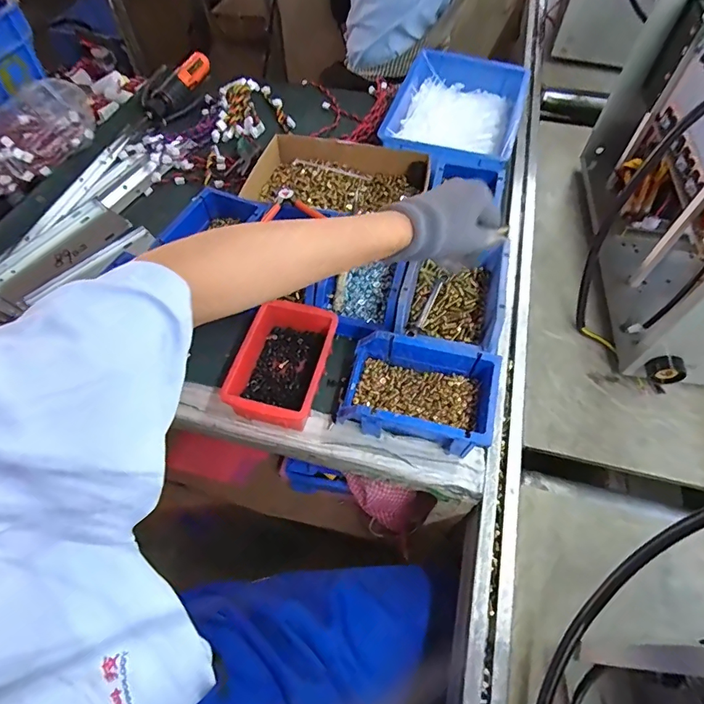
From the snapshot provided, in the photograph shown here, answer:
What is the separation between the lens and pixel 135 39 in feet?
5.499

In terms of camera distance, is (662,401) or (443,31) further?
(443,31)

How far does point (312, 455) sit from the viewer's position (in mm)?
499

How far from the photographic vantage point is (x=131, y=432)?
24.3cm

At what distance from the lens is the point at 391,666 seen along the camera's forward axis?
50.5 cm

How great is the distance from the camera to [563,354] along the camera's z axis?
592mm

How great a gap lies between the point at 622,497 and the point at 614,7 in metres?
0.948

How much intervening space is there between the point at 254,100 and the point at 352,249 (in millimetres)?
646

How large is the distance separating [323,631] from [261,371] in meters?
0.297

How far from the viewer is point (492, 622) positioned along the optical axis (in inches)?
17.17

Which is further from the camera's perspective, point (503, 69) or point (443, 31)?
point (443, 31)

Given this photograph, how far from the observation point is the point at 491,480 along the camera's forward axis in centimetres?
50.1

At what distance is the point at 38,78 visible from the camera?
0.809m

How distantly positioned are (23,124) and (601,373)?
0.951 meters

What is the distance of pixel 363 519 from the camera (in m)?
0.785

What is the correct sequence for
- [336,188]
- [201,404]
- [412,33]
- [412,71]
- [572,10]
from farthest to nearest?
1. [412,33]
2. [572,10]
3. [412,71]
4. [336,188]
5. [201,404]

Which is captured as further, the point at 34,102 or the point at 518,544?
the point at 34,102

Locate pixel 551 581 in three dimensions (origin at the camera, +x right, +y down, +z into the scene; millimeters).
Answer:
(205, 236, 451)

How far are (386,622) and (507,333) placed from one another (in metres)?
0.394

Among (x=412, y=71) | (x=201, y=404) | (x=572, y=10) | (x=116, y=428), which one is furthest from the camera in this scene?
(x=572, y=10)

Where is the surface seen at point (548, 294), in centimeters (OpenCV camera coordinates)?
(29.1, -8.5, 64.9)

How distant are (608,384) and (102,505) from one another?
0.578 metres

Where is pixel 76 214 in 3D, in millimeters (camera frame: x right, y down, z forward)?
(-387, -192, 616)
